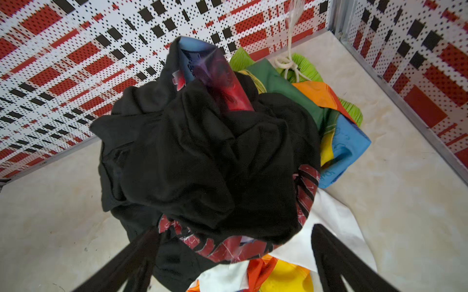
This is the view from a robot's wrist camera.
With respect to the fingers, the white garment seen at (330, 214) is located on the right.
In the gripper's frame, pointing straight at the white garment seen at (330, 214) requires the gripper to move down.
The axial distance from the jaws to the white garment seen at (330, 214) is 3.8 in.
